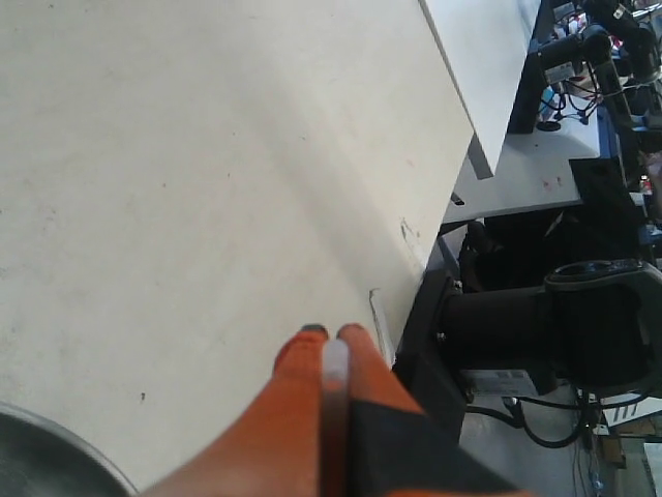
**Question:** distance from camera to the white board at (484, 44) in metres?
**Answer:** Around 0.906 m.

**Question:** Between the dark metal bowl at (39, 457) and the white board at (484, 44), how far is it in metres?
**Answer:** Around 0.907 m.

